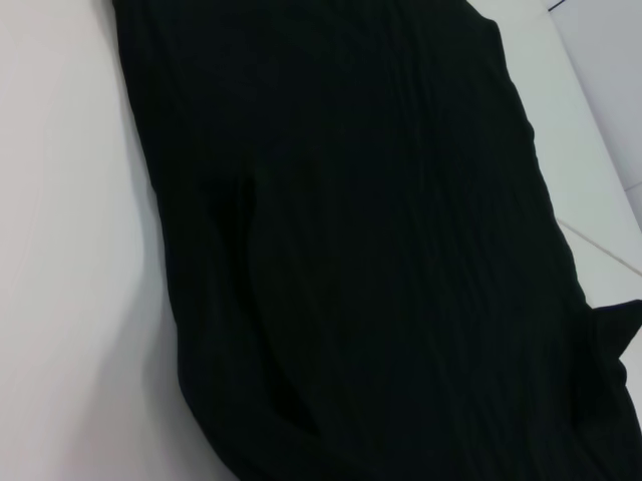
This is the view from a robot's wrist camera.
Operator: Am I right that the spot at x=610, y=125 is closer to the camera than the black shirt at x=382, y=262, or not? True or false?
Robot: False
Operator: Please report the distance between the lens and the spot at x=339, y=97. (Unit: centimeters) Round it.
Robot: Roughly 41 cm
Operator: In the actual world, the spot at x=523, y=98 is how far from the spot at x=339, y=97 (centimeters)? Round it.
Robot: Roughly 43 cm
